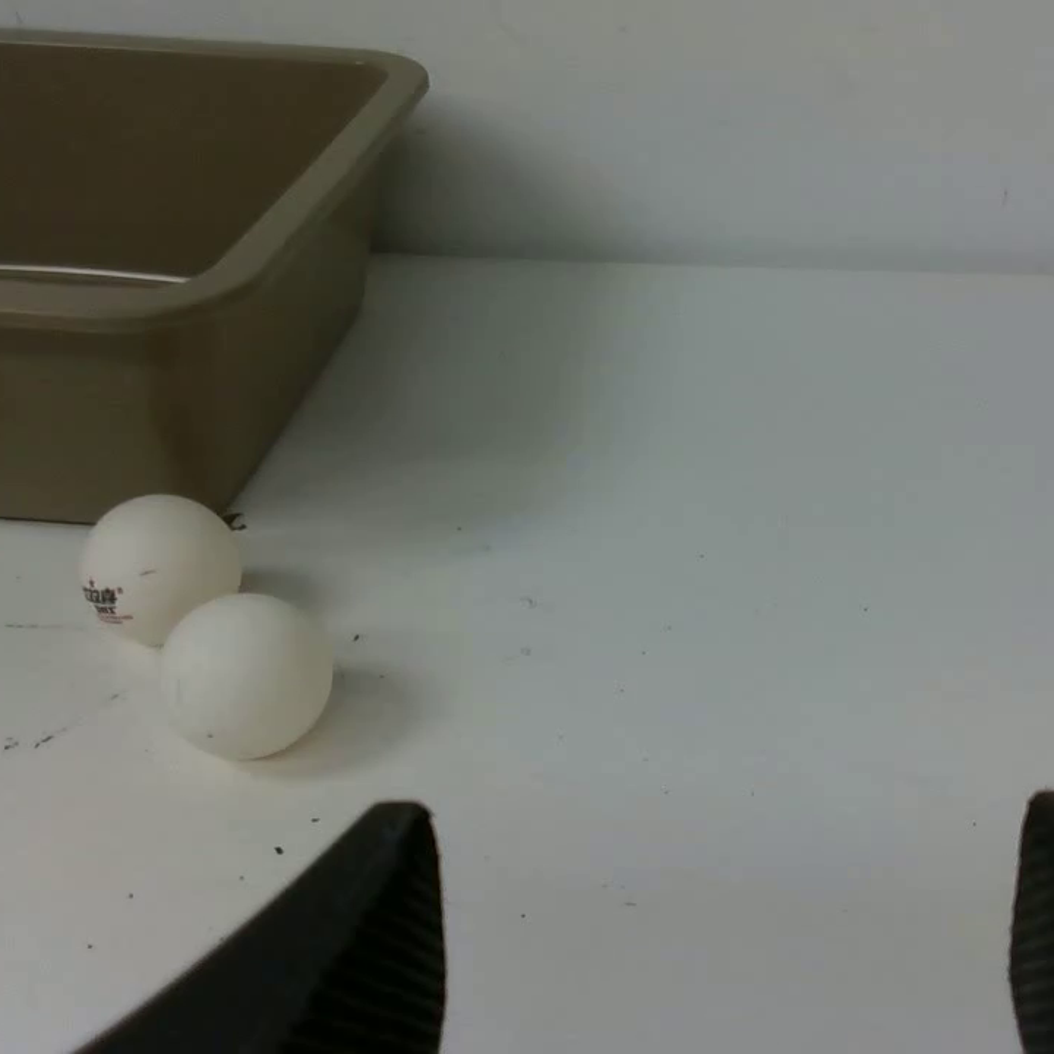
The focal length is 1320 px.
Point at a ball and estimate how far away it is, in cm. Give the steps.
Position in the image: (163, 561)
Edge pixels: (93, 606), (219, 518)
Size in pixels = √((219 - 93)² + (606 - 518)²) = 154 px
True size ≈ 3.8 cm
Distance from the camera = focal length · true size / size in pixels = 1320 · 3.8 / 154 = 32.6 cm
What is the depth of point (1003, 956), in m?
0.29
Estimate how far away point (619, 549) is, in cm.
41.2
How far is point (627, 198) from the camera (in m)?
0.58
